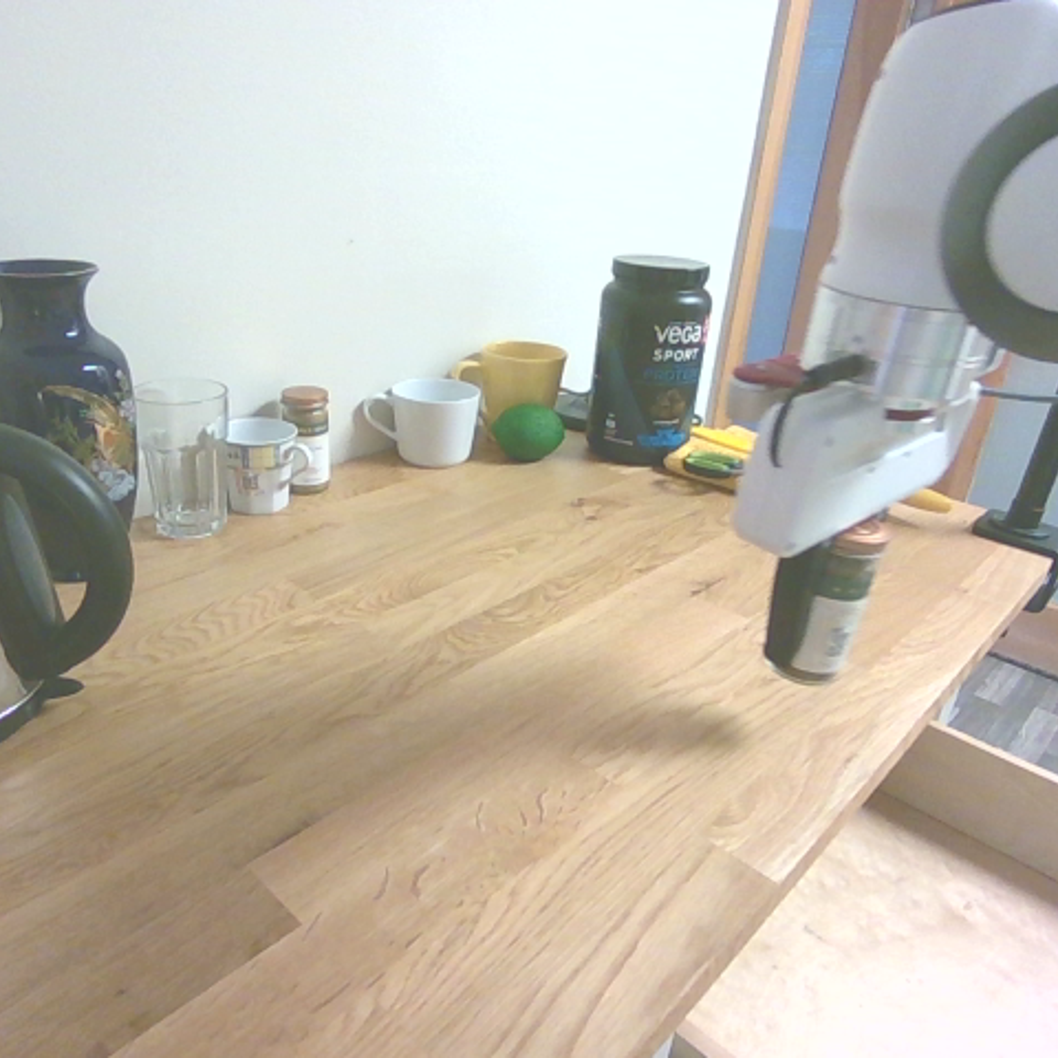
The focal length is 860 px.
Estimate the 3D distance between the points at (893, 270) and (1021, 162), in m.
0.117
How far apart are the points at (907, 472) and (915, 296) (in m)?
0.128
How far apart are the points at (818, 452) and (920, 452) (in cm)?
13.0
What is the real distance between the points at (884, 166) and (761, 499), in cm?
16.8
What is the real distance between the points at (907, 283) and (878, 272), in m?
0.015
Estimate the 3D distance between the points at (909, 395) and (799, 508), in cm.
8.2
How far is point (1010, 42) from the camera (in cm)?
37.2
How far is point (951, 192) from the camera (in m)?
0.341
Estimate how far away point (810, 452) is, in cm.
42.3
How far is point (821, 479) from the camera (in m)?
0.438
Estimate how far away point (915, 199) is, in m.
0.405
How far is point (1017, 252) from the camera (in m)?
0.311
